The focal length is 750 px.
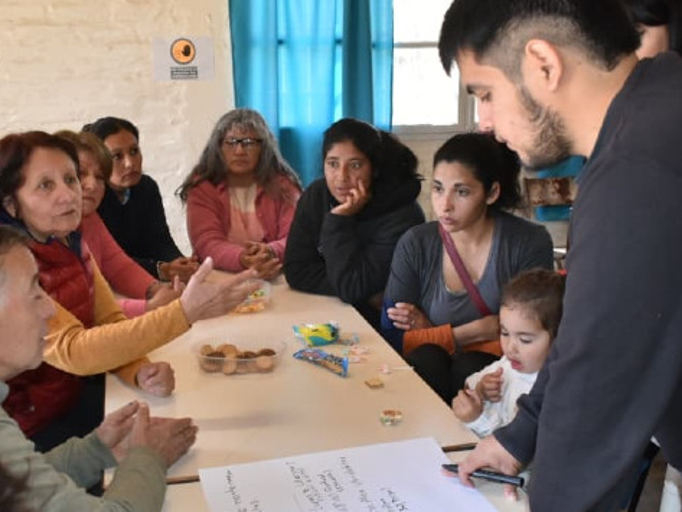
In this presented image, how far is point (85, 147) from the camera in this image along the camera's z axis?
2.76 m

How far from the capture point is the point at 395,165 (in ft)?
9.18

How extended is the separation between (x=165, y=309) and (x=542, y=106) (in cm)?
113

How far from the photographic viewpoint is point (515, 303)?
1.92 m

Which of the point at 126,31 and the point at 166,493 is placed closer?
the point at 166,493

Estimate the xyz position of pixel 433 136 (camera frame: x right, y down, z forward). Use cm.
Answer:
(60, -78, 490)

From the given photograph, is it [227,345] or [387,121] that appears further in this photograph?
[387,121]

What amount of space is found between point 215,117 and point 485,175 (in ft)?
8.20

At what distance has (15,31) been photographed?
4.07 meters

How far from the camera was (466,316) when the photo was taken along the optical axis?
7.69 feet

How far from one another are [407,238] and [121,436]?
126cm

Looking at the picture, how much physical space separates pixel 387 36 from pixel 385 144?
1.97 m

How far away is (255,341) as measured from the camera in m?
2.09

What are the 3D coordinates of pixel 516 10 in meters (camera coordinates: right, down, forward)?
(0.22, -0.30, 0.94)

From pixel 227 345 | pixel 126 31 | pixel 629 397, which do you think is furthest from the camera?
pixel 126 31

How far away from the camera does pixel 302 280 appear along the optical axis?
2.67m

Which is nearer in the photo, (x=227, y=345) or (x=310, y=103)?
(x=227, y=345)

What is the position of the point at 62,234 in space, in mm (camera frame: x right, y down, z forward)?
(-771, -60, 2029)

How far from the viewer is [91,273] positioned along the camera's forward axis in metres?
2.17

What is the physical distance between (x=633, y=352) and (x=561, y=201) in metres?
4.46

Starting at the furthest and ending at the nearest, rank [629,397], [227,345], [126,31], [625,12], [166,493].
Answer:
[126,31]
[227,345]
[166,493]
[625,12]
[629,397]

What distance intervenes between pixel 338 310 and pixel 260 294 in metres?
0.27

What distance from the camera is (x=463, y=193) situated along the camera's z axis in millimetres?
2336
